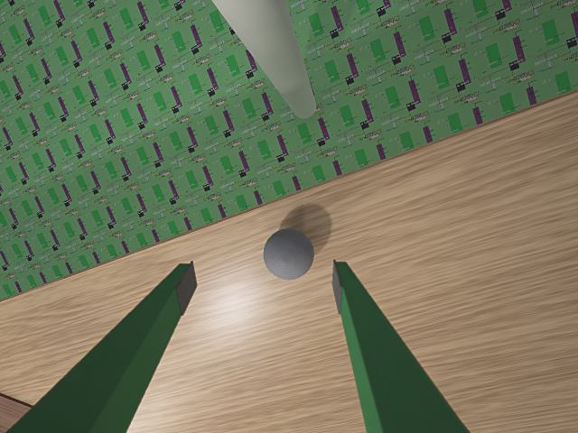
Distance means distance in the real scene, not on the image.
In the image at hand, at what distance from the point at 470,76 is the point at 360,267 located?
3.438ft

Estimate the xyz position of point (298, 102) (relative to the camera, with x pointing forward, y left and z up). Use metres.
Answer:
(0.818, -0.028, 0.333)

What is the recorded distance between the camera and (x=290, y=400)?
284 millimetres

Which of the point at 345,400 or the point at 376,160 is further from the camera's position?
the point at 376,160

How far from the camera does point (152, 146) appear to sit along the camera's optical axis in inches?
46.96

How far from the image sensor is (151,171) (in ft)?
3.979

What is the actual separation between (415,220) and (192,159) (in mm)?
1093

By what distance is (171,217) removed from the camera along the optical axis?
48.56 inches

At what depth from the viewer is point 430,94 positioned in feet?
3.255

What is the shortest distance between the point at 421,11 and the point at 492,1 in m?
0.219

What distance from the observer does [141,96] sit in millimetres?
1164

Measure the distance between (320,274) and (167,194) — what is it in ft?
3.673

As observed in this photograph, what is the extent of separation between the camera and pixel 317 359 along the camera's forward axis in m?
0.272

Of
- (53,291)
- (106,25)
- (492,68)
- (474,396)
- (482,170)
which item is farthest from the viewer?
(106,25)

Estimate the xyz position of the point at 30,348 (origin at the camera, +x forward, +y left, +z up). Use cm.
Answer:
(32.9, 30.3, -15.5)

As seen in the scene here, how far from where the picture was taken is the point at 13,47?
122.0 cm

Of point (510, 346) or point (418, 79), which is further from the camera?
point (418, 79)

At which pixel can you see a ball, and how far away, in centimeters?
(288, 253), 21.5 centimeters
